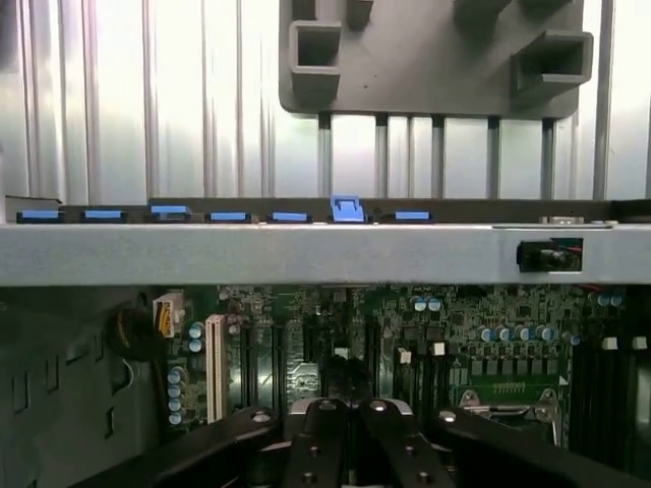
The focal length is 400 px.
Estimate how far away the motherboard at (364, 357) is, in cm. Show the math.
Physical size ≈ 27.2 cm
Opposite edges: (168, 351), (571, 365)
Size in pixels = √((571 - 168)² + (365 - 351)²) = 403 px
Depth = focal length × physical size / size in pixels = 400 × 27.2 / 403 = 27.0 cm
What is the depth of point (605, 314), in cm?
27.0
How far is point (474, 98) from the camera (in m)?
0.27
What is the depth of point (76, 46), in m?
0.26
